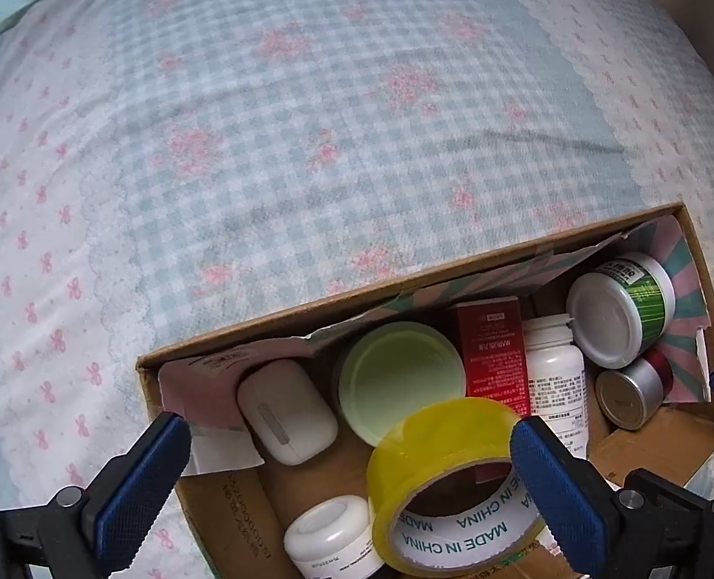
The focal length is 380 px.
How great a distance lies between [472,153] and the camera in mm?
259

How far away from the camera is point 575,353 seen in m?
0.202

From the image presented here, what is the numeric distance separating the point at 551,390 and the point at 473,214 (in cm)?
12.8

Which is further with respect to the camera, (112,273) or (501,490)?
(112,273)

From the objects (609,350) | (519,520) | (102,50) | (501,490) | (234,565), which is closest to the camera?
(234,565)

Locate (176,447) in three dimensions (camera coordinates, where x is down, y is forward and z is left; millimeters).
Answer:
(46, 96, 53)

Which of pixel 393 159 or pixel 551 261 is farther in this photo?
pixel 393 159

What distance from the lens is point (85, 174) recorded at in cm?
22.3

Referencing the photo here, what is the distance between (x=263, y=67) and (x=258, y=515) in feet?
0.991

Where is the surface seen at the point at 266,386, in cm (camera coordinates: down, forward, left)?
(5.2, 19.8, 4.9)

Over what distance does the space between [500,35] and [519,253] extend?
281 millimetres

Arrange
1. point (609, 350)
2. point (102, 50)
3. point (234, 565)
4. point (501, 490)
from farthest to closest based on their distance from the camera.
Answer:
point (102, 50) → point (609, 350) → point (501, 490) → point (234, 565)

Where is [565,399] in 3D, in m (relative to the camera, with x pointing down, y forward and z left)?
(0.063, 0.192, -0.122)

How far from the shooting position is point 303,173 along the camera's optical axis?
0.240 m

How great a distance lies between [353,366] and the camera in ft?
0.602

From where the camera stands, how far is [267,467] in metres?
0.200

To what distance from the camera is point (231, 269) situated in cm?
22.5

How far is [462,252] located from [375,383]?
0.112 meters

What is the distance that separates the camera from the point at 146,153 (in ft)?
0.757

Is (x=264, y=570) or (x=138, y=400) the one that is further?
(x=138, y=400)

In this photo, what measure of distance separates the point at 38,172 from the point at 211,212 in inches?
6.79

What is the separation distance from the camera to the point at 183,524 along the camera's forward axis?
19.1 cm

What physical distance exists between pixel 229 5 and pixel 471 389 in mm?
367
